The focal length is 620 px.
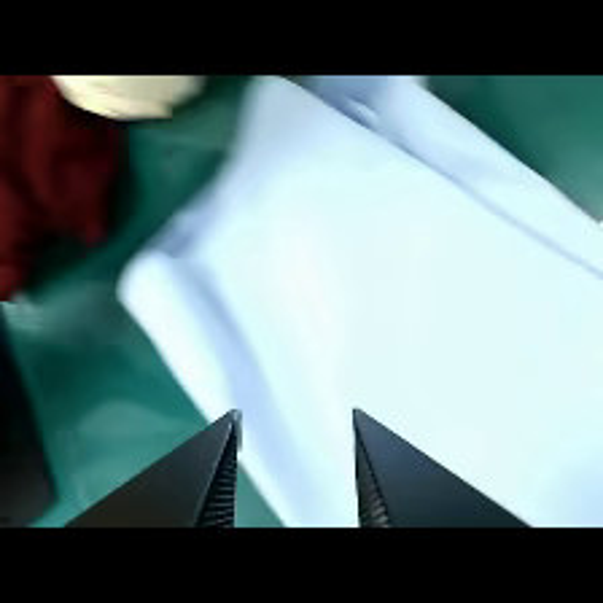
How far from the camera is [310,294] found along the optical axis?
329 millimetres

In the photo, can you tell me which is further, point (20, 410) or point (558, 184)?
point (20, 410)

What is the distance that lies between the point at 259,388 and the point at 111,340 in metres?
0.143

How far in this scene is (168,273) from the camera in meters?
0.372

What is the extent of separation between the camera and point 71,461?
0.441 meters

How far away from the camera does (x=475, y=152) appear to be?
0.285m

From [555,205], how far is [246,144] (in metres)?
0.177

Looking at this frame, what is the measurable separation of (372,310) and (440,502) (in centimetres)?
20.1

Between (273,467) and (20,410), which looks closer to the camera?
(273,467)

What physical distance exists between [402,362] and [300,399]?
6.2 centimetres

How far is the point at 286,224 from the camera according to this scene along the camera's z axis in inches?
13.44

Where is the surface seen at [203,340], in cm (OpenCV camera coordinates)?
(-3.4, 0.3, 35.3)

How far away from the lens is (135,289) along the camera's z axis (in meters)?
0.382

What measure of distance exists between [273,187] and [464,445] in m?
0.173

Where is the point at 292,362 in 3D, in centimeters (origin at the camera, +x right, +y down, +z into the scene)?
(1.6, 1.5, 33.4)

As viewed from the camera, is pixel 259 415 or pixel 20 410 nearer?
pixel 259 415

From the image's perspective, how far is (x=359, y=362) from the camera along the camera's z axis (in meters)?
0.309

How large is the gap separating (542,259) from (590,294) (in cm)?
2.4

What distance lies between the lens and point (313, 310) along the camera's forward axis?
32.7 cm

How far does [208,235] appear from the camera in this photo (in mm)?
377

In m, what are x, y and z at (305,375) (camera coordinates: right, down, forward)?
(0.023, 0.022, 0.329)
